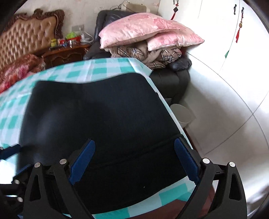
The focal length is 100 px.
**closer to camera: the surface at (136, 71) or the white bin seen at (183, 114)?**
surface at (136, 71)

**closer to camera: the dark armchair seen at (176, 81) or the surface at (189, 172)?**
surface at (189, 172)

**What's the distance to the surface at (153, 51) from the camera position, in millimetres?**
670

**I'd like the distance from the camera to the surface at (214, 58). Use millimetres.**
549

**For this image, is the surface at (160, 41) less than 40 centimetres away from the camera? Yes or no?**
no

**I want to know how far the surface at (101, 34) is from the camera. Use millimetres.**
642

